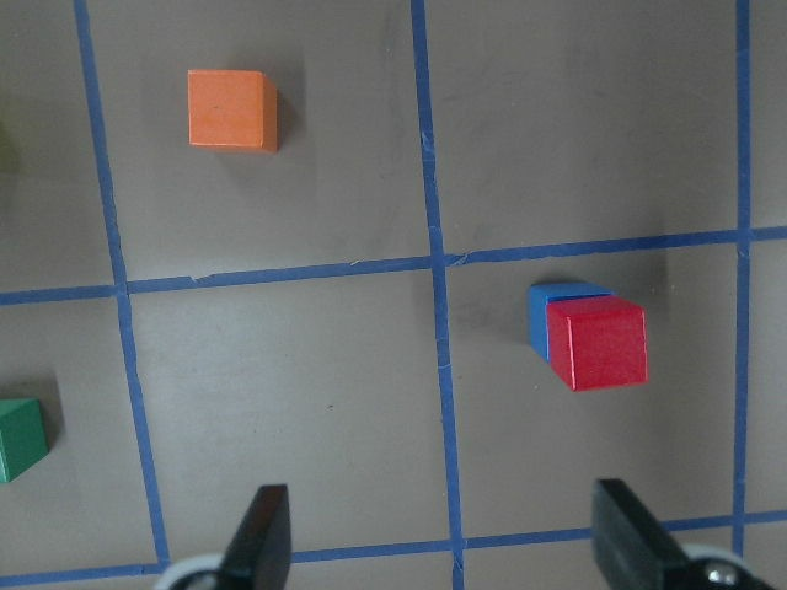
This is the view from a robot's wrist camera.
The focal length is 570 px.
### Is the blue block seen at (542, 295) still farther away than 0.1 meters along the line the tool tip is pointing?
yes

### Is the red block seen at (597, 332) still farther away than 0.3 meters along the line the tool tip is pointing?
no

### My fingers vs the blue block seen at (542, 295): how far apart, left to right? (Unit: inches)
right 3.6 inches

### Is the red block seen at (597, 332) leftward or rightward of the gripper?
right

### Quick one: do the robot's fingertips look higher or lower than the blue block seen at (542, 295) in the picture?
lower

